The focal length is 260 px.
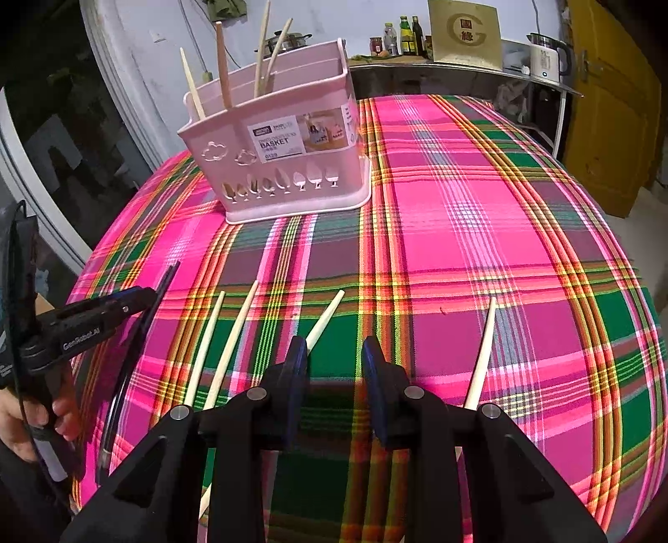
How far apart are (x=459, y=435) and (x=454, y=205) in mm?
174

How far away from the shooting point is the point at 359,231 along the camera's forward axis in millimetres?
189

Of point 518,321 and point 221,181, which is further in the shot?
point 221,181

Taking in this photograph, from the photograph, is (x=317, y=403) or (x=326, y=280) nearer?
(x=317, y=403)

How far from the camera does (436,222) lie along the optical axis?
0.584 feet

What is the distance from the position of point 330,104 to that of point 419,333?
15.4 cm

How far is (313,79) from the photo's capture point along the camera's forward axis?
0.160 meters

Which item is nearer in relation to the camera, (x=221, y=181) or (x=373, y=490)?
(x=373, y=490)

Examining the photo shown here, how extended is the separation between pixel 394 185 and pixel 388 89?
129.0 cm

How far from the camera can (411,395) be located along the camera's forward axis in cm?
7.7

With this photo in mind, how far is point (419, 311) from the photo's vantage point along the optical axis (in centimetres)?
14.0

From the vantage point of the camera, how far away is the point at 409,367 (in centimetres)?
12.3

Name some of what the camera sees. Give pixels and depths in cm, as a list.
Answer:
- pink utensil basket [284,167]: 18.8 cm

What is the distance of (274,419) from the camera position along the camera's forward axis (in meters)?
0.071

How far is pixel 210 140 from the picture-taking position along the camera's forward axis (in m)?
0.168

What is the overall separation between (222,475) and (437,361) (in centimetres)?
11.2

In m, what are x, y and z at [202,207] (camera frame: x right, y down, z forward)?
(-0.162, -0.090, 0.283)

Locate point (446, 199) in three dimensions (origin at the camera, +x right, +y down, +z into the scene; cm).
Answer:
(9.4, -6.7, 19.2)
